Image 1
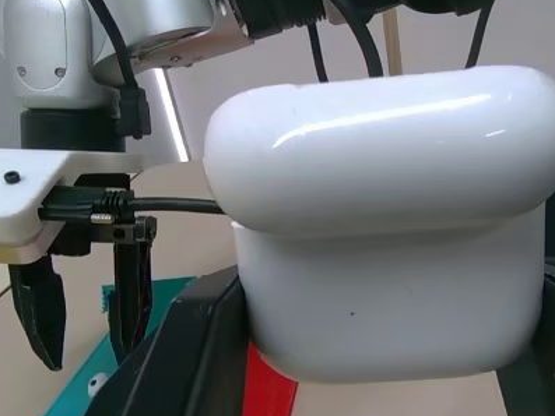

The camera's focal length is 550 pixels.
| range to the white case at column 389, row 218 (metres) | 0.074 |
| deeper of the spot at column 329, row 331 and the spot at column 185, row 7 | spot at column 185, row 7 |
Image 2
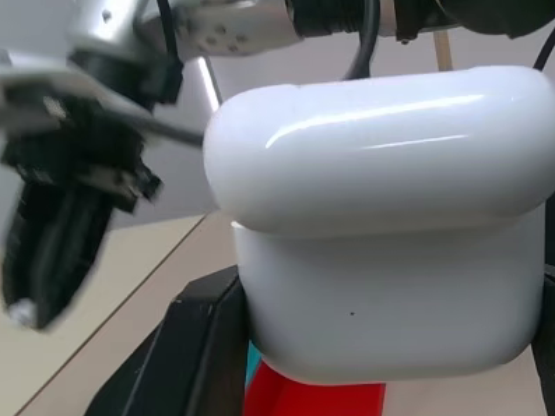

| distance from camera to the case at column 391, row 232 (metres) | 0.081 |
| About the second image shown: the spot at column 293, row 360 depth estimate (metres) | 0.089 |
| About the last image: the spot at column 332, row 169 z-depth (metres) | 0.071 |
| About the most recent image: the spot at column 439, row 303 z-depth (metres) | 0.083 |
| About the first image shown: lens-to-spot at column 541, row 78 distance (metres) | 0.072 |
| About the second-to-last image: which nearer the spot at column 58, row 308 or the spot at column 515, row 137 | spot at column 515, row 137 |
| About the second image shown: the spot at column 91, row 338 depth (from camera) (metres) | 0.511 |
